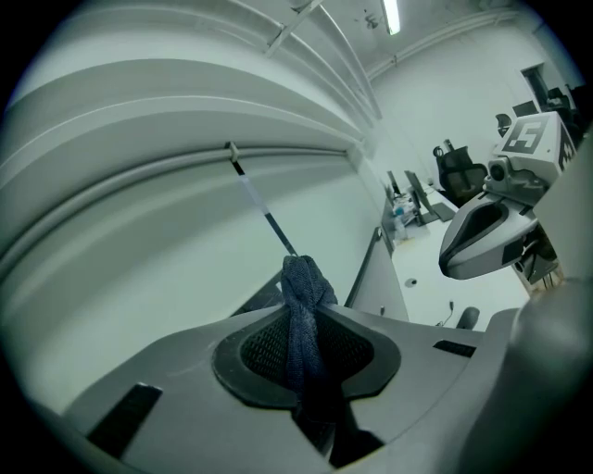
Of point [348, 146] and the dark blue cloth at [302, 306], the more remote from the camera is point [348, 146].
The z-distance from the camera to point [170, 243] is 345 mm.
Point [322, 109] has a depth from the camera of 951 mm.
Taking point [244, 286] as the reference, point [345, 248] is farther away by 503 mm.
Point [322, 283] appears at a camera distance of 108 mm.
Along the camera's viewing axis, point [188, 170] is 441 mm out.
